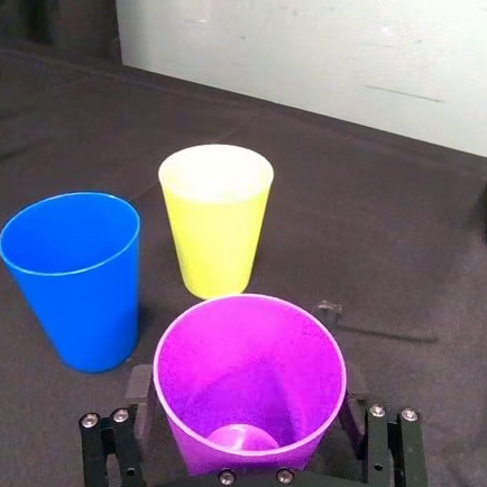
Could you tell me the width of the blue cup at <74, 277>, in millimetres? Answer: ~56 millimetres
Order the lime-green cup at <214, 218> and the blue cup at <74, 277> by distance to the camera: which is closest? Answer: the blue cup
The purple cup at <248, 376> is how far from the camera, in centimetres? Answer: ~18.4 centimetres
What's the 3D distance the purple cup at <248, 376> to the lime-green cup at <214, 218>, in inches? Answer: ~3.2 inches
